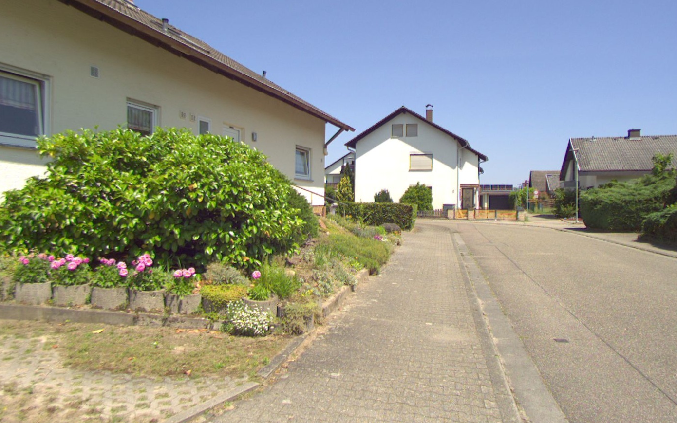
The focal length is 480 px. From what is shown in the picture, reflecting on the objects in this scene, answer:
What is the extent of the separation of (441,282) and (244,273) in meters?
4.31

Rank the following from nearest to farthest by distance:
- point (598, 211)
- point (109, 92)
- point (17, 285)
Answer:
point (17, 285) → point (109, 92) → point (598, 211)

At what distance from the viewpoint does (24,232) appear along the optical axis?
5.75m

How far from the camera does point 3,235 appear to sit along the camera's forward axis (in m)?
5.85

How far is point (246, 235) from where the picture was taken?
568 cm

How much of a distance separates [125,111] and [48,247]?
13.9 ft

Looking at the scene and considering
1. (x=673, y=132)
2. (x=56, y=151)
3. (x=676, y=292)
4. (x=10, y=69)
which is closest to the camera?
(x=56, y=151)

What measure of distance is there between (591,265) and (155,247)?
9853 mm

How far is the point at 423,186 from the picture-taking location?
131 feet

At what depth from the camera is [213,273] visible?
543 centimetres

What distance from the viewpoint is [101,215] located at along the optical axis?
18.2 ft

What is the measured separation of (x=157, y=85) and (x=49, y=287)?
18.9 feet

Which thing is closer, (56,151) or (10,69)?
(56,151)

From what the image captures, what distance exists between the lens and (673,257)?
43.8 ft

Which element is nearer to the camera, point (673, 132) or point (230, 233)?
point (230, 233)

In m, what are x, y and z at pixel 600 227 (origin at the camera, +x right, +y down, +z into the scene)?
(13.67, 0.77, 25.50)

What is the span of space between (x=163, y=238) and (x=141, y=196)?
1.74ft

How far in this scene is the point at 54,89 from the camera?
7.63m

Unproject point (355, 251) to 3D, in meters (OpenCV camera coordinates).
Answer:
(0.33, 0.77, 9.70)

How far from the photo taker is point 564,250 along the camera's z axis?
14629mm

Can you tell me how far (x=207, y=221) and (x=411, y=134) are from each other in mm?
38491

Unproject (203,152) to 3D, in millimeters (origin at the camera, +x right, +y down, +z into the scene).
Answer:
(-1604, -675, 5688)

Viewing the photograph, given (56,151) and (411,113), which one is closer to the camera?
(56,151)
